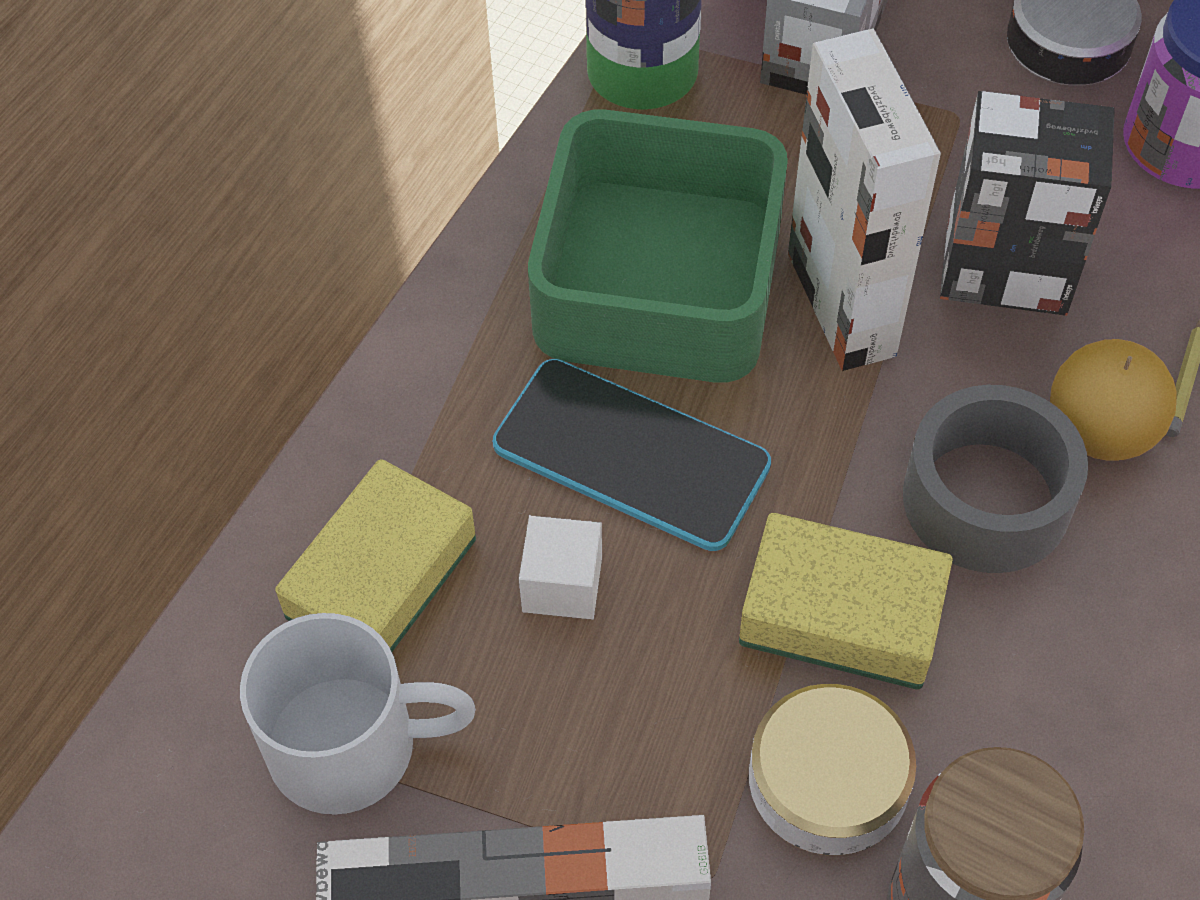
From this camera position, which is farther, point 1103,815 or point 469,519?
point 469,519

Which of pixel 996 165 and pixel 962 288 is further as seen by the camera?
pixel 962 288

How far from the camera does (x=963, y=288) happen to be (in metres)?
1.128

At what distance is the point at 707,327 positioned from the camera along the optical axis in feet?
3.487

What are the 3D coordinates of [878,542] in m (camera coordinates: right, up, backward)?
(0.153, -0.051, -1.005)

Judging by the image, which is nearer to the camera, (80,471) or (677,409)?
(677,409)

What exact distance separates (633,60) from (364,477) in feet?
1.134

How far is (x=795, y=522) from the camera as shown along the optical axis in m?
1.012

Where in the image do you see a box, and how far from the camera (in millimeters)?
(860, 197), 992 millimeters

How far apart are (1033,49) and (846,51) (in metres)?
0.277

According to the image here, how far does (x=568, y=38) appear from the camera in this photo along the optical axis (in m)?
2.265

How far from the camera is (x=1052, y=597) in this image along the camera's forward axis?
1.031 m

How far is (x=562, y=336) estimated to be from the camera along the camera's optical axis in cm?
109.7

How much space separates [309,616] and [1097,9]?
677 mm

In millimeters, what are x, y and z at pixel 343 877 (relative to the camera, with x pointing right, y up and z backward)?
(-126, -211, -901)

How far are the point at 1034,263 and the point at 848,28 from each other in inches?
7.91

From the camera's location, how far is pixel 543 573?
39.20 inches

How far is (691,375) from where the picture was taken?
110.7cm

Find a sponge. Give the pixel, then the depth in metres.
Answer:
(381,554), 1.009 metres
